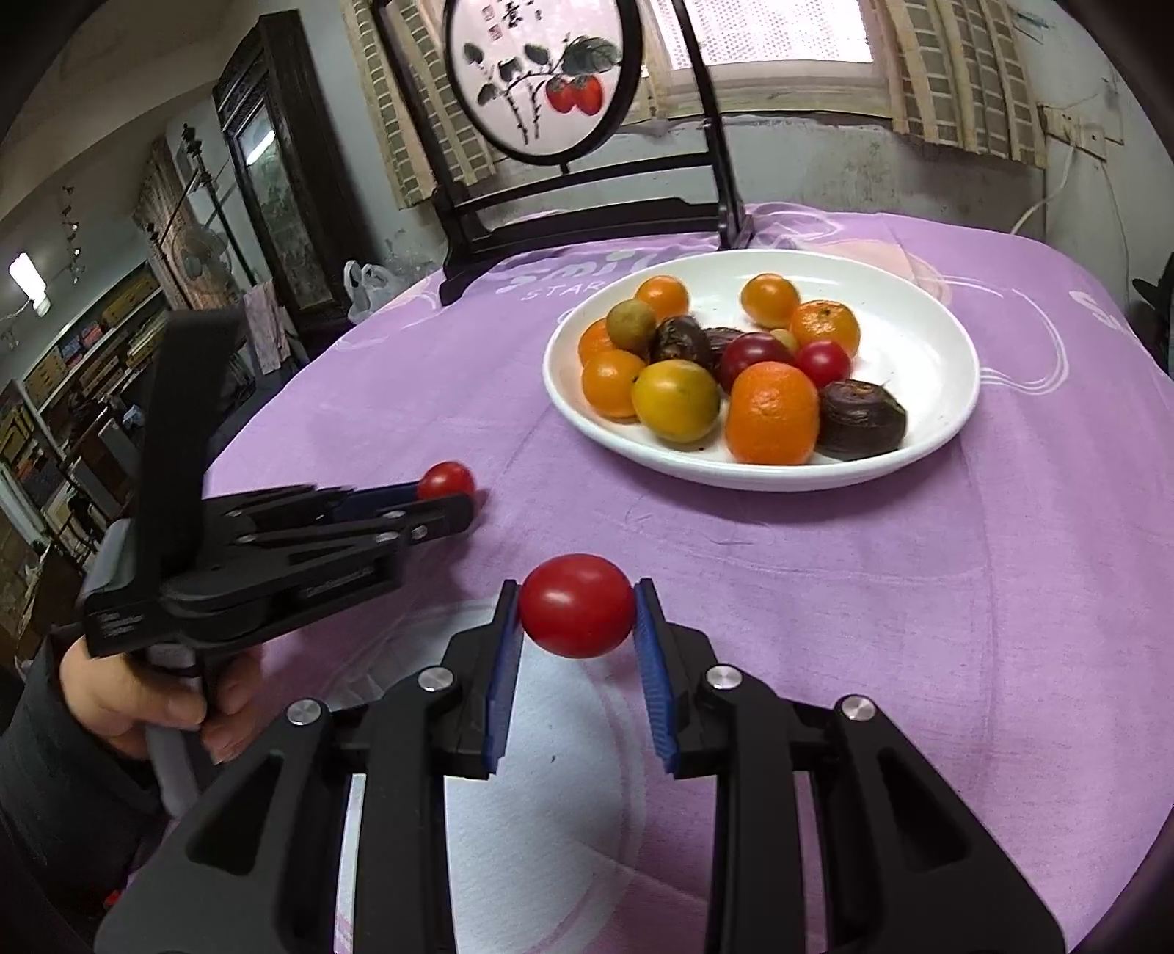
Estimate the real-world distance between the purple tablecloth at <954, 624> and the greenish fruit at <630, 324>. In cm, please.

19.8 cm

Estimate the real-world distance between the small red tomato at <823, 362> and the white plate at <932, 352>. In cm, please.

8.7 cm

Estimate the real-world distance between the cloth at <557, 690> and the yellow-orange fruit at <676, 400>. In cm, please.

12.7 cm

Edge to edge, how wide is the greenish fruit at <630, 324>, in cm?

2.6 cm

